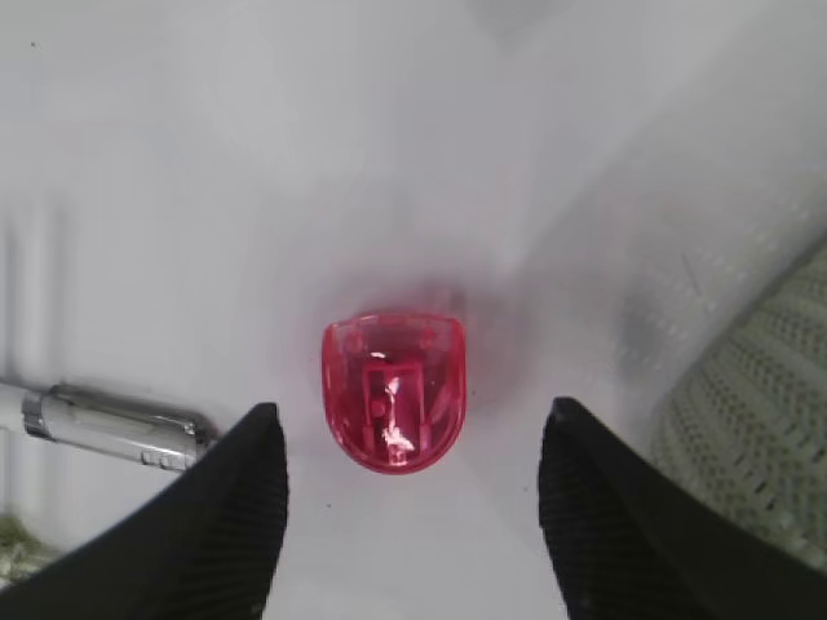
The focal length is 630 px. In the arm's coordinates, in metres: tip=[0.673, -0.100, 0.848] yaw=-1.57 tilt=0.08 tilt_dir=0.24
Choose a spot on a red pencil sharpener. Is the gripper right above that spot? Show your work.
Red pencil sharpener: pixel (392, 367)
Spot straight below the gripper: (409, 335)
Offset right in the picture ≈ -0.004 m
Offset up in the picture ≈ -0.008 m
Picture right, in the arm's axes = (cos(yaw), sin(yaw)) = (cos(-1.57), sin(-1.57)) = (0.001, -1.000)
Picture up, in the arm's axes = (-sin(yaw), cos(yaw)) = (1.000, 0.001)
Move = offset right × picture right + offset up × picture up = -0.004 × (0.001, -1.000) + (-0.008) × (1.000, 0.001) = (-0.008, 0.004) m
Target = tip + move = (0.673, -0.100) + (-0.008, 0.004) = (0.665, -0.096) m
Length of the move = √((-0.008)² + 0.004²) = 0.009 m
Lined up (within 0.02 m)? 0.009 < 0.02, so yes
